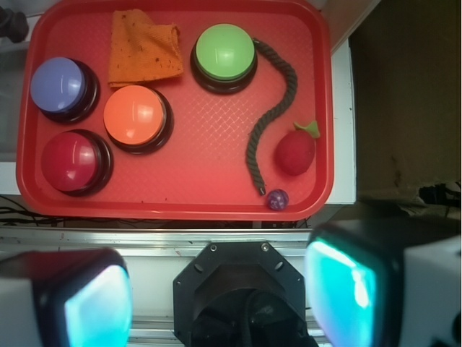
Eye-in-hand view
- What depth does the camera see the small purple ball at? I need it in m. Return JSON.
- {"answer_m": 0.281}
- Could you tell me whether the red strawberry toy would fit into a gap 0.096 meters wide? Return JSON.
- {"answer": true}
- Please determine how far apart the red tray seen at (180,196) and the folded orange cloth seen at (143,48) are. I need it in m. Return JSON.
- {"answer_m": 0.180}
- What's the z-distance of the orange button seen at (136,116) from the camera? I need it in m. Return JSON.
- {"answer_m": 0.268}
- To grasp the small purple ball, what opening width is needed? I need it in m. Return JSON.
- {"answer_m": 0.025}
